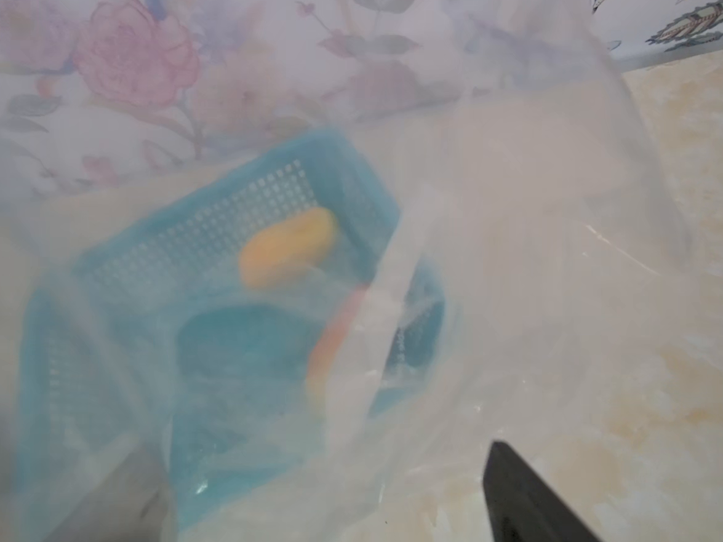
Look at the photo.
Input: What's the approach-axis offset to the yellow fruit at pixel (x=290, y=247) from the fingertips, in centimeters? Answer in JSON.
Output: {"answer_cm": 33.7}
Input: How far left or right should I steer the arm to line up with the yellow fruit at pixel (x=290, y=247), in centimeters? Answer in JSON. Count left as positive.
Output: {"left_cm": 4.9}
